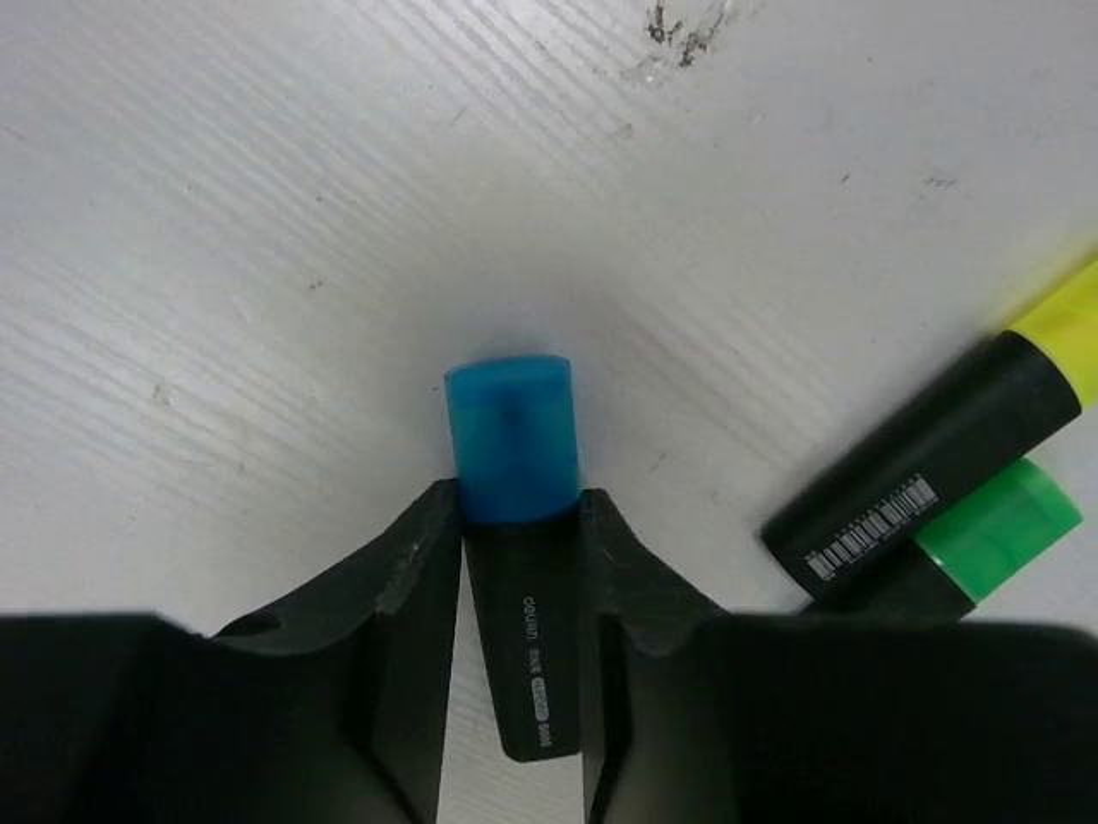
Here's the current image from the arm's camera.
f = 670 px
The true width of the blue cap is 2.5 cm.
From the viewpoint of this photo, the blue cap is 13.1 cm away.
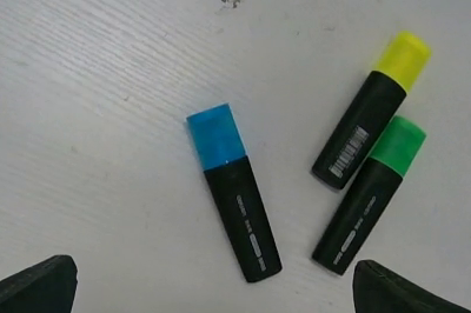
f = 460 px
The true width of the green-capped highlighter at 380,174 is 2.5 cm.
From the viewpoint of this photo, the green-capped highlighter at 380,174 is 28.2 cm away.
